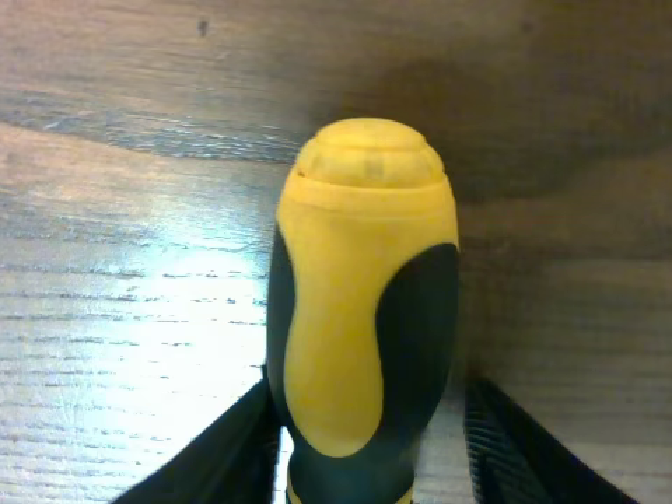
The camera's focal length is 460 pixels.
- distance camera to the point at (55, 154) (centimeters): 9
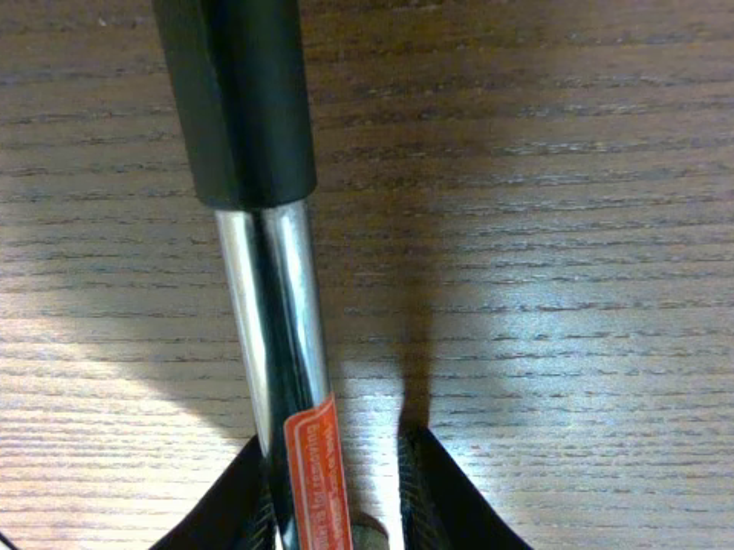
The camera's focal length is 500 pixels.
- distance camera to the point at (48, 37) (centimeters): 6
